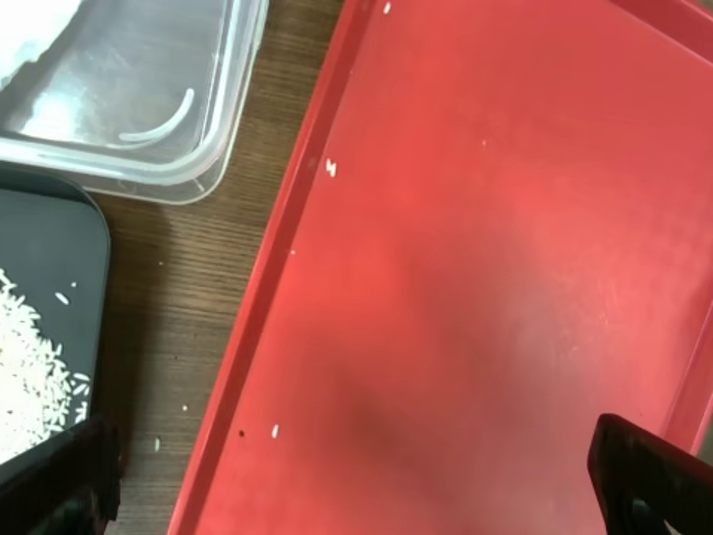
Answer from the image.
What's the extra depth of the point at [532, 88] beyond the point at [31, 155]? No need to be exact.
Approx. 54 mm
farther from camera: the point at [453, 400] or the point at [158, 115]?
The point at [453, 400]
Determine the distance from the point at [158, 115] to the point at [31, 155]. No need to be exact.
Approx. 55 mm
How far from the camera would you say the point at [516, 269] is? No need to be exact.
Approx. 272 mm
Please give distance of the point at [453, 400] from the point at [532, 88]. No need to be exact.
Approx. 178 mm
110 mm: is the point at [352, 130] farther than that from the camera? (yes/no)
Yes
